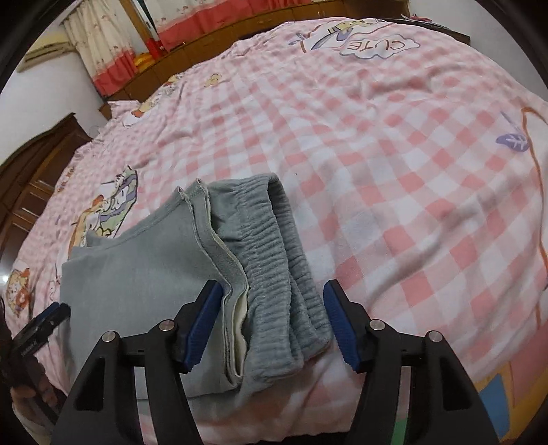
What depth does the camera see the point at 387,286 at, in m?
0.095
How distant is the point at 241,196 from the point at 361,141, in m?
0.105
How far from the camera would you say the point at 318,101 is, in m?
0.213
How far off is the point at 421,211 from whoever took this picture, in m?
0.105
Straight-line distance, the point at 387,286 to the point at 421,211, in m?
0.051
From this vantage point, how far off is the point at 241,196, in m?
0.138
Please tell me the depth of the point at 202,218 as seen from the camera. Give it in m.
0.134
